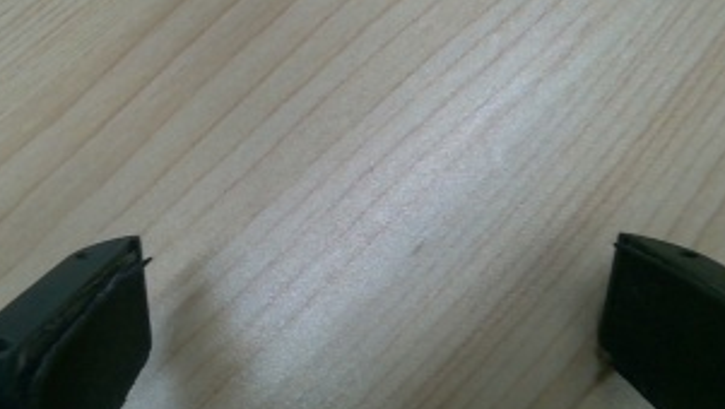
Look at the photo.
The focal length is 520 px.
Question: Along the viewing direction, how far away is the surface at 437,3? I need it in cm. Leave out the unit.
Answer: 12.6

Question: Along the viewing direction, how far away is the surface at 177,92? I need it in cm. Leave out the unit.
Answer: 12.1

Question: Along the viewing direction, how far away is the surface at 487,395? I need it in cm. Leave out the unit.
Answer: 10.1

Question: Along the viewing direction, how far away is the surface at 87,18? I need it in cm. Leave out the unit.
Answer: 12.8

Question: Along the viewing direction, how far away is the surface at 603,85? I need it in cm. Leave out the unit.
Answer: 11.9

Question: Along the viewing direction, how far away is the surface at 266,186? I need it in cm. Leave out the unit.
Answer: 11.4

